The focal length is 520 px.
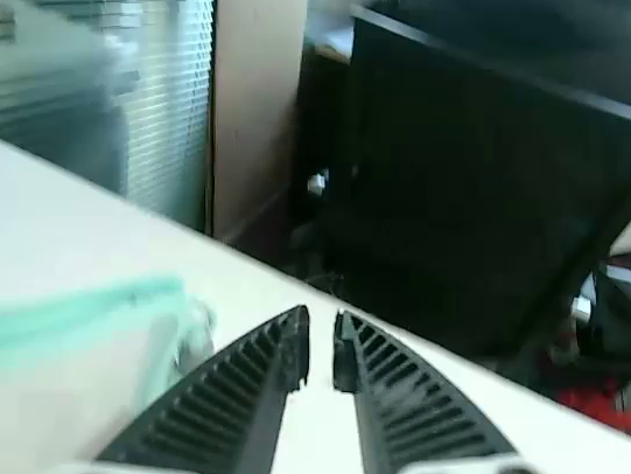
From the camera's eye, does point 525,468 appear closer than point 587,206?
Yes

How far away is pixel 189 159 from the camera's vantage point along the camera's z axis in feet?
4.114

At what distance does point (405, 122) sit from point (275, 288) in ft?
1.145

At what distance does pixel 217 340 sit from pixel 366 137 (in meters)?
0.444

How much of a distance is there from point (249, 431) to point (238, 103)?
119.4cm

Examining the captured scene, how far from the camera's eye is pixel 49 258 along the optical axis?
20.44 inches

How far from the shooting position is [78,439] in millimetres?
377

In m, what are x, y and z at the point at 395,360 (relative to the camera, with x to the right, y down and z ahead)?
(0.017, 0.027, 0.113)

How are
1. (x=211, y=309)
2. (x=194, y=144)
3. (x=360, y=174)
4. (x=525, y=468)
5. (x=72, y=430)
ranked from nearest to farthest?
(x=525, y=468) < (x=72, y=430) < (x=211, y=309) < (x=360, y=174) < (x=194, y=144)

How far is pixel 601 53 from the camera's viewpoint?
0.642m

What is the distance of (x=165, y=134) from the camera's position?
1.146 m

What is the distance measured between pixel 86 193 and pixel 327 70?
112.7 cm

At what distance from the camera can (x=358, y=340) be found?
0.125m

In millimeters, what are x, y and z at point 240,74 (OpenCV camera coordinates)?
(-164, -360, 1176)

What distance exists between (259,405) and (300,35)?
4.413ft

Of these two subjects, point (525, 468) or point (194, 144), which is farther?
point (194, 144)

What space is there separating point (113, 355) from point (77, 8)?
644mm

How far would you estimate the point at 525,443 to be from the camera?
46.8 centimetres

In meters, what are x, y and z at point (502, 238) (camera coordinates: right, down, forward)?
(0.274, 0.003, 0.758)

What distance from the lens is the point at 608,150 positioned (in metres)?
0.631

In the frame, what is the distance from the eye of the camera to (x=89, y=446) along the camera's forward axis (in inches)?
14.75

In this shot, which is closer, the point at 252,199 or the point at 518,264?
the point at 518,264

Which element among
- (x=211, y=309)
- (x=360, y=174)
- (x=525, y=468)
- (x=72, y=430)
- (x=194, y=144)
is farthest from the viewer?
(x=194, y=144)
